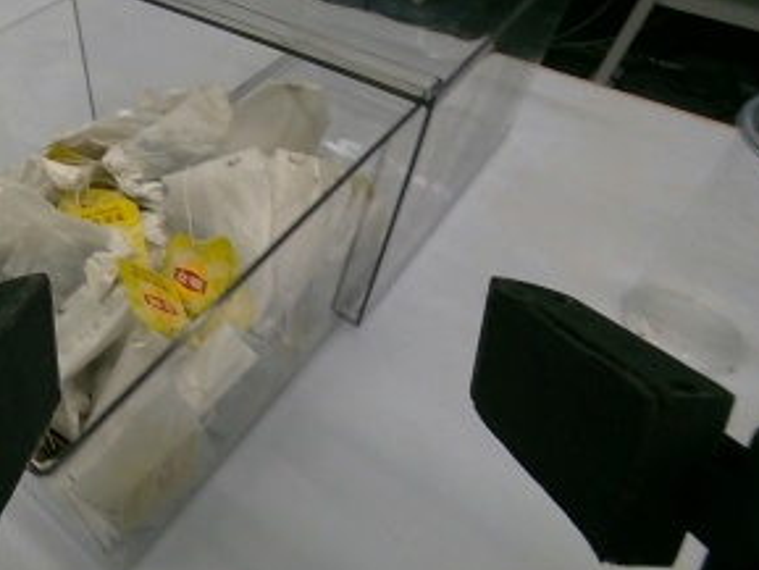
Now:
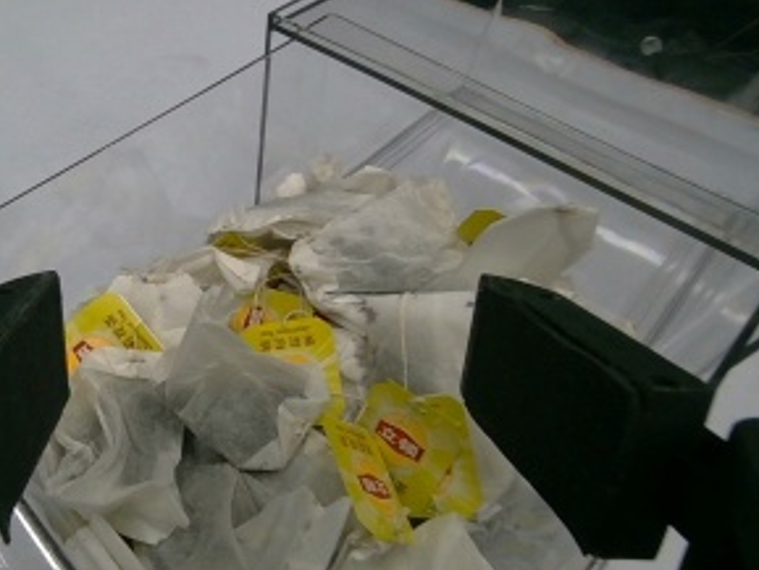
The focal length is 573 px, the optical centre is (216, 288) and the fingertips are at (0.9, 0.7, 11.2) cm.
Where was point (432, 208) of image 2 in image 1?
[214, 109]
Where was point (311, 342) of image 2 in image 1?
[121, 218]
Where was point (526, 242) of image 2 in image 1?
[274, 117]
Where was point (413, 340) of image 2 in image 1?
[194, 200]
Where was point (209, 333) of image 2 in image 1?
[18, 196]
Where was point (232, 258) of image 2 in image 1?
[57, 164]
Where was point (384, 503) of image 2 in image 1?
[168, 315]
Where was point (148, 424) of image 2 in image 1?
out of view
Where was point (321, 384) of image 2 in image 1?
[122, 240]
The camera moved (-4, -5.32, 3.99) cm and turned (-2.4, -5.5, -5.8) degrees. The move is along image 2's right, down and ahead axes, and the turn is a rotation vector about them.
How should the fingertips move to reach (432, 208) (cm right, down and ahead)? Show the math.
Same point in image 1: (214, 109)
Lens distortion: small
Corrected for the turn = (214, 109) rotated by (2.4, 5.5, 5.8) degrees = (289, 85)
Disparity in x = 289 - 432 = -143 px
Pixels from centre = 289 - 216 = 73 px
Depth = (focal length × move right - pixels from centre × move ahead) / disparity = (573 × (-4) - 73 × 3.99) / (-143) = (-2292 - 291.27) / (-143) = -2583.27 / (-143) = 18.1 cm
Right of the camera = (x - centre x) × depth / focal length = (432 - 216) × 18.1 / 573 = 6.8 cm
Down from the camera = (y - centre y) × depth / focal length = (208 - 288) × 18.1 / 573 = -2.5 cm
From the fingertips = (right, down, depth) - fingertips = (6.8, -2.5, 18.1) - (0.9, 0.7, 11.2) = (5.9, -3.2, 6.9) cm
Between the fingers? no
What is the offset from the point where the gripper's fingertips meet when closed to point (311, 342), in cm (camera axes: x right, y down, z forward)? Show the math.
Same point in image 1: (121, 218)
Lens distortion: small
Corrected for the turn = (121, 218) rotated by (2.4, 5.5, 5.8) degrees = (185, 188)
Disparity in y = 188 - 342 = -154 px
Pixels from centre = 188 - 288 = -100 px
Depth = (focal length × move down - pixels from centre × move ahead) / disparity = (573 × (-5.32) - (-100) × 3.99) / (-154) = (-3048.36 - (-399)) / (-154) = -2649.36 / (-154) = 17.2 cm
Right of the camera = (x - centre x) × depth / focal length = (311 - 216) × 17.2 / 573 = 2.9 cm
Down from the camera = (y - centre y) × depth / focal length = (342 - 288) × 17.2 / 573 = 1.6 cm
From the fingertips = (right, down, depth) - fingertips = (2.9, 1.6, 17.2) - (0.9, 0.7, 11.2) = (2.0, 0.9, 6.0) cm
Between the fingers? no
